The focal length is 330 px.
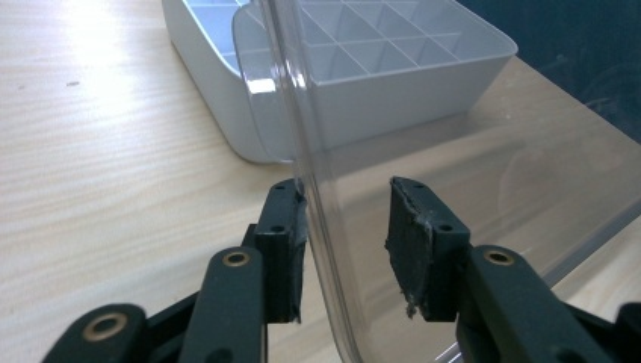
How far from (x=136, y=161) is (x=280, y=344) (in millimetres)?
162

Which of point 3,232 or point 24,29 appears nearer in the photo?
point 3,232

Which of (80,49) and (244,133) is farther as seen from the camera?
(80,49)

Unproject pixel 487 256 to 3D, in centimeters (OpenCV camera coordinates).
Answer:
(3.5, 1.6, 6.9)

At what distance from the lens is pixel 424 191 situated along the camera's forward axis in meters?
0.094

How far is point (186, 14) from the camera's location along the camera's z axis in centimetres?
25.3

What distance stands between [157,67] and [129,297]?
0.727ft

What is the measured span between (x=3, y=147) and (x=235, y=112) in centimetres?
15.5

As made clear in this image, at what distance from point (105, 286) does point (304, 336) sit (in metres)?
0.114

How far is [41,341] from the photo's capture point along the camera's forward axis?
15.7 centimetres

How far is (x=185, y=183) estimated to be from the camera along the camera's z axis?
0.767 feet

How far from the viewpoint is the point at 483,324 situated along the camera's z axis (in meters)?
0.065

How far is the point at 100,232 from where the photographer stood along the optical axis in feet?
0.646

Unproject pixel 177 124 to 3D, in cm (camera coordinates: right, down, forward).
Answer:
(-11.7, -4.7, 26.8)

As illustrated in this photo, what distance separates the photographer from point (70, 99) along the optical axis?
25.9cm

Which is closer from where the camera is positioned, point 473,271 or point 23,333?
point 473,271

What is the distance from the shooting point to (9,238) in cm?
18.3

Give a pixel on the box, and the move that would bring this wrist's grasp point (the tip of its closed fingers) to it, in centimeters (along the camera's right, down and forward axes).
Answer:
[204,46], offset (-9.2, -10.4, 12.0)
